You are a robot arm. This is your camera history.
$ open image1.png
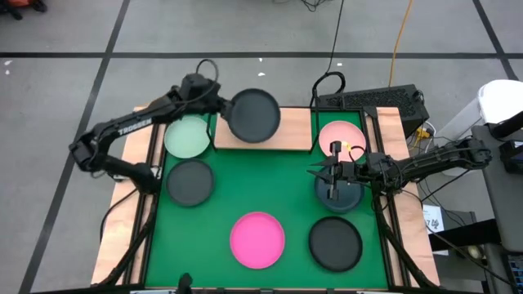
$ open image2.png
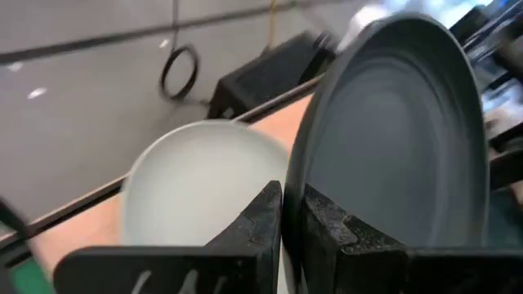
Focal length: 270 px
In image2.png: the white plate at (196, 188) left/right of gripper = left
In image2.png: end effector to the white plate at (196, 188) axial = 0.154 metres
